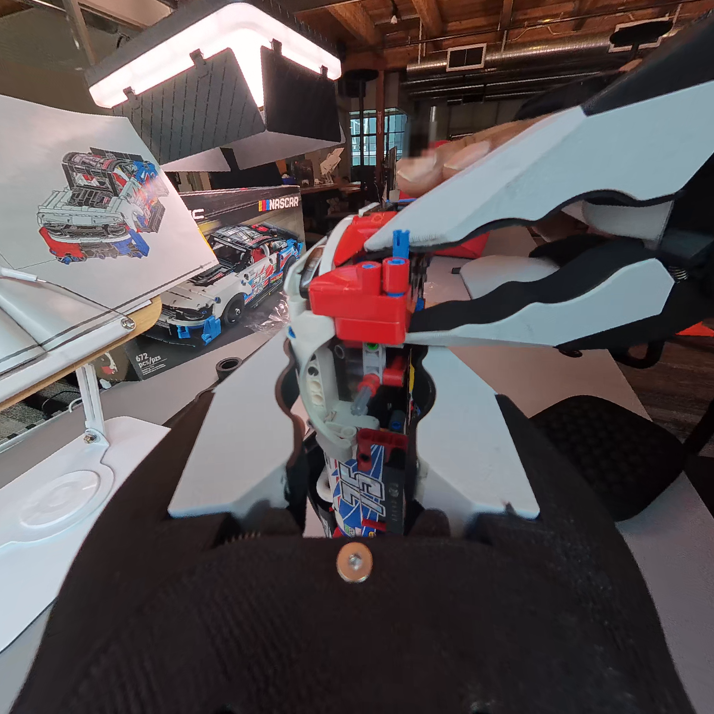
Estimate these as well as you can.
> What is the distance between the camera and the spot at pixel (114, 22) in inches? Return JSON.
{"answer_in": 123.3}
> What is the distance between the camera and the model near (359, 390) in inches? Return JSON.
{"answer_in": 4.8}
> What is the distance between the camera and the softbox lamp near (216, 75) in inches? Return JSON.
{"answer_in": 12.4}
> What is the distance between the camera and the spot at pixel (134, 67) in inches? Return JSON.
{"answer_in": 13.4}
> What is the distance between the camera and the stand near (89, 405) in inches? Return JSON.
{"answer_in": 13.2}
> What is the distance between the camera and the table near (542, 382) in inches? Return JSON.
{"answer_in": 18.2}
